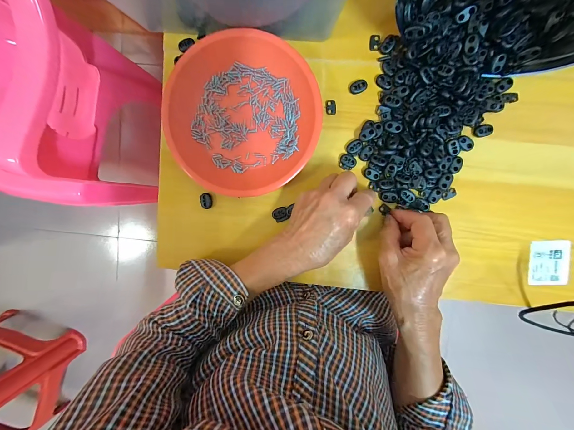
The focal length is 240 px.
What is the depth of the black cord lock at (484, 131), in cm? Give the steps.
Opposite edges: (472, 133), (493, 128)
Actual span ≈ 2.7 cm
Span in the image = sqrt((493 - 472)^2 + (133 - 128)^2) = 22 px
Distance = focal length * actual span / span in the image = 240 * 2.7 / 22 = 29.5 cm
